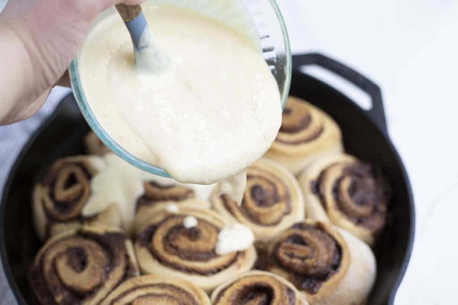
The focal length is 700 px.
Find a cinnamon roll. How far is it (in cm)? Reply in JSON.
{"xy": [190, 248], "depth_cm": 47.5}
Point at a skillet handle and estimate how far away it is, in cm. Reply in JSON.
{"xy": [350, 77], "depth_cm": 54.6}
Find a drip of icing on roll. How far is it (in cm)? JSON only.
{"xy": [234, 239], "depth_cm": 48.1}
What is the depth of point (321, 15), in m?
0.714
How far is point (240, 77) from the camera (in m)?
0.398
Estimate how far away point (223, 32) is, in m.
0.407
